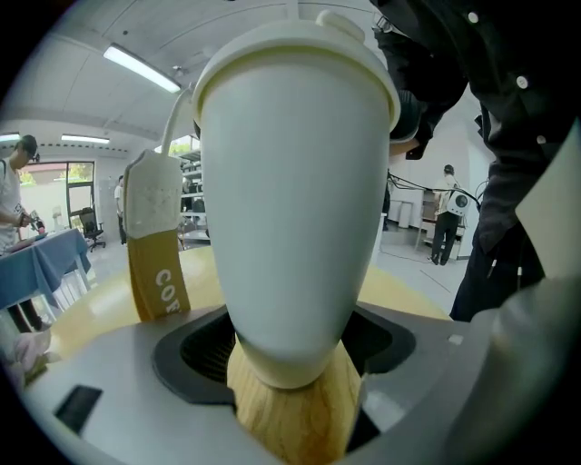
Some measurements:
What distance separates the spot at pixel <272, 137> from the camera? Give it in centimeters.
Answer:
4.6 centimetres.
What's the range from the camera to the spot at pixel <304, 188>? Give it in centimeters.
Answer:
5.5 centimetres.
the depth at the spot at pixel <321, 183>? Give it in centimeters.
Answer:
5.5 centimetres.
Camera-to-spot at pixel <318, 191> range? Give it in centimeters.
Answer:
6.2 centimetres.
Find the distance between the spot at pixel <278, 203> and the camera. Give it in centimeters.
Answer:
5.7 centimetres.
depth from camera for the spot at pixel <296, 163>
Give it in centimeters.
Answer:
5.0 centimetres.
